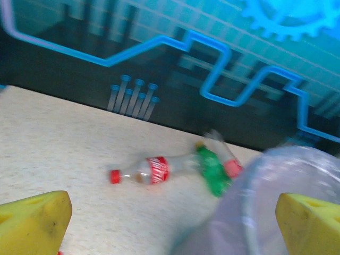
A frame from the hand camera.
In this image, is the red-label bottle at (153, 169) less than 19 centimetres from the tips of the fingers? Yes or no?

no

